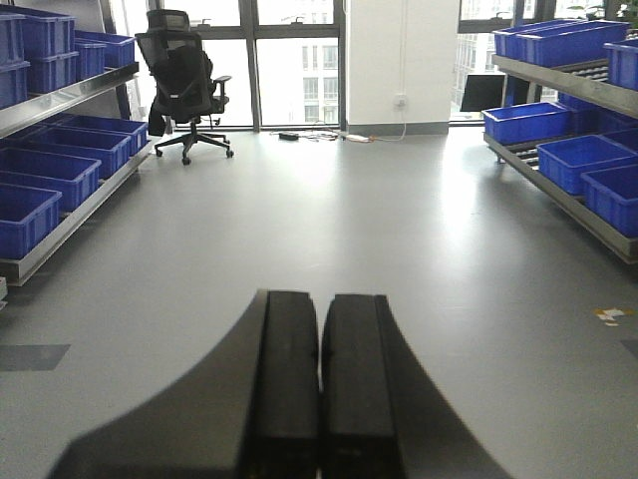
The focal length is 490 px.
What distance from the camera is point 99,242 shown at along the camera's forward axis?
98.41 inches

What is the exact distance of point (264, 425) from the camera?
0.078 m

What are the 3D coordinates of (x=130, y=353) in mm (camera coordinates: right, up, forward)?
(-597, -458, 1671)

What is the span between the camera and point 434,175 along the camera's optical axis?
10.871 ft

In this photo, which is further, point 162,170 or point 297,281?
point 162,170

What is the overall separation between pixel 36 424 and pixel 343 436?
1625 mm

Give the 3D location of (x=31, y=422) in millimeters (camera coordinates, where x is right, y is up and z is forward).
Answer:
(-781, -580, 1407)

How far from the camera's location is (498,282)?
2.014 metres

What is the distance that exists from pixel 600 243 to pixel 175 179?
2566mm

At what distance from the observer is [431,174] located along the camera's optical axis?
333.8 cm

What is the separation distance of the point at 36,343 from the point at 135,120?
226.2cm

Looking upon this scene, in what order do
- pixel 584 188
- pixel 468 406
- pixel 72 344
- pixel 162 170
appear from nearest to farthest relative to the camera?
pixel 468 406 → pixel 72 344 → pixel 584 188 → pixel 162 170

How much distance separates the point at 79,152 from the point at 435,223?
195.3 centimetres

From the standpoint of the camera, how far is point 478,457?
71 millimetres

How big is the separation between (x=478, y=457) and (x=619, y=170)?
2564 millimetres

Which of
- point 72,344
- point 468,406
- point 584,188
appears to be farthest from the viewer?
point 584,188

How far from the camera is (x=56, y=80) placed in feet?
7.099

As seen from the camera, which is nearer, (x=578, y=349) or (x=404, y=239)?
(x=578, y=349)

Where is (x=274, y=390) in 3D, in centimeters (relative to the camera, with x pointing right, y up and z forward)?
(-0.6, -3.0, 8.6)

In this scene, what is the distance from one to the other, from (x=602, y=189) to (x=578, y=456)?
123.9 centimetres

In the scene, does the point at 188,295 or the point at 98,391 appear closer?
the point at 98,391

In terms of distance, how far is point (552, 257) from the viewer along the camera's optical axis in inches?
86.27

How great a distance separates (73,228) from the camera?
2243mm
